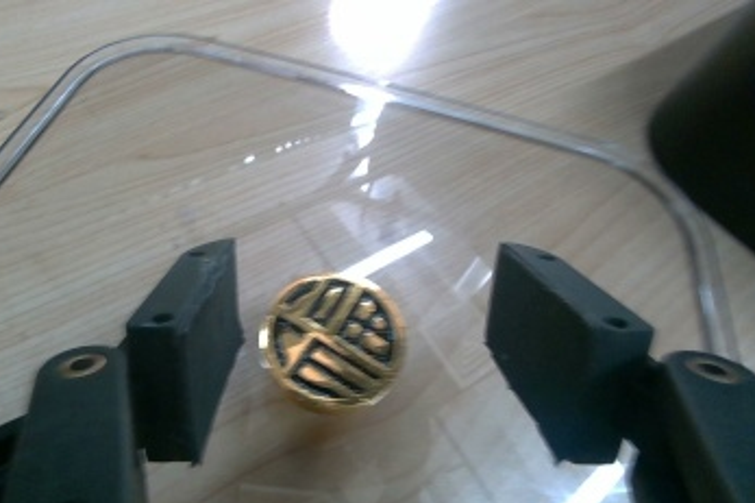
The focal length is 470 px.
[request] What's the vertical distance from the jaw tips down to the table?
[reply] 3cm
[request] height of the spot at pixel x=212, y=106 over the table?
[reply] 0cm
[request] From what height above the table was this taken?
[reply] 13cm
